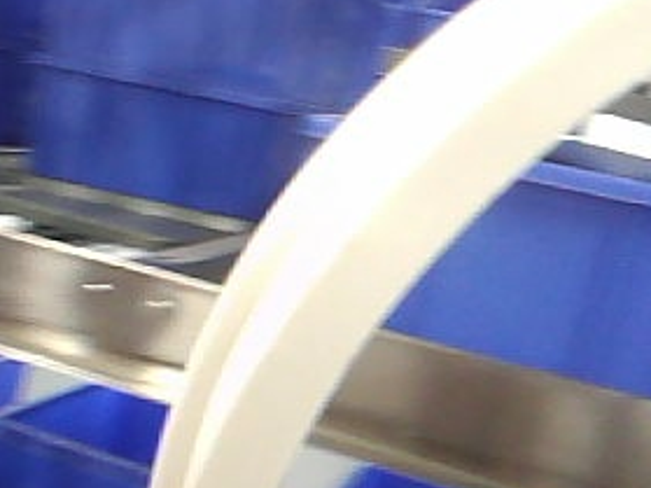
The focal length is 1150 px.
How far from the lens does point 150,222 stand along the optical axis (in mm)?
1255

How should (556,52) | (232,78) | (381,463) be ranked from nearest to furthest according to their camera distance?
(556,52) < (381,463) < (232,78)

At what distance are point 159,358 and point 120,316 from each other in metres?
0.052

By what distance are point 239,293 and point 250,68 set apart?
1016 millimetres

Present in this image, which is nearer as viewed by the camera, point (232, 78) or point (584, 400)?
point (584, 400)

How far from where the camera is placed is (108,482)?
5.388 ft

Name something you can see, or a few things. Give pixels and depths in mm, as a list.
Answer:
- pipe [372, 208]: 83 mm

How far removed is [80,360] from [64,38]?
401 millimetres

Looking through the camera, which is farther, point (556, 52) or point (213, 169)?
point (213, 169)

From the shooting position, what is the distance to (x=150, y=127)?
1.203 m

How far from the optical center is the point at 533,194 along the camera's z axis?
79.1 centimetres

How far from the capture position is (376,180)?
0.085 meters

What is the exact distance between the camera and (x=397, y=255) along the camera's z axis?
0.274 feet

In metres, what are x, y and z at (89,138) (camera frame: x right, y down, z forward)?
(-0.271, -0.123, 1.320)

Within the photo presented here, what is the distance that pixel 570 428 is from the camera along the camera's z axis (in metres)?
0.875

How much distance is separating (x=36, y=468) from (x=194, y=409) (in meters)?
1.637

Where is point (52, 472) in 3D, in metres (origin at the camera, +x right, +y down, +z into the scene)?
(-0.399, 0.337, 1.659)

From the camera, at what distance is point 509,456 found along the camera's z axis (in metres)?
0.896
